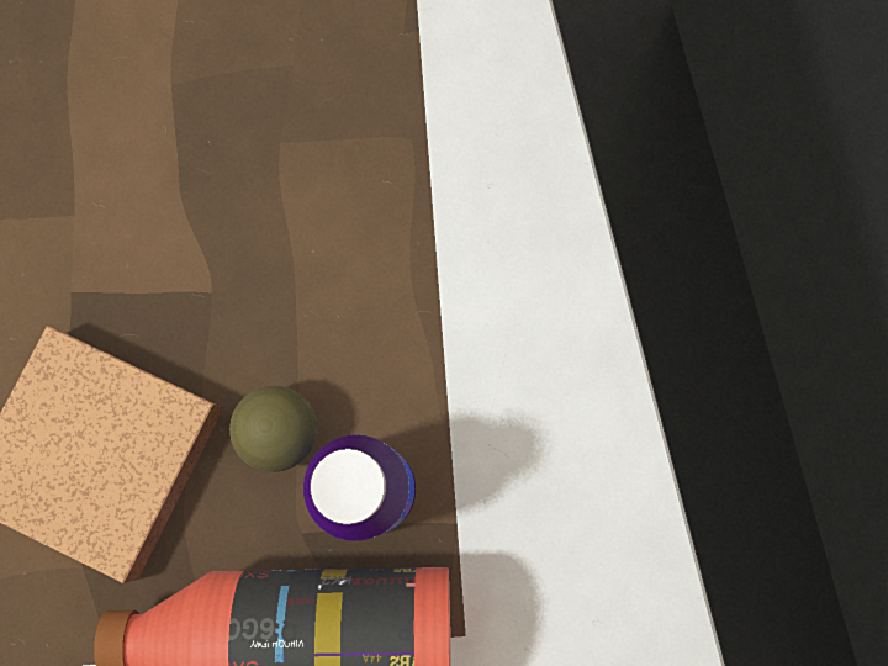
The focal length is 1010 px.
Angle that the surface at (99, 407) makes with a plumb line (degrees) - 90°
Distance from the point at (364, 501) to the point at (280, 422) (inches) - 3 inches
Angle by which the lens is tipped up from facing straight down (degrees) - 10°
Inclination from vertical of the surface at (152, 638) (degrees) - 57°
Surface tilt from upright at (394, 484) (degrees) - 26°
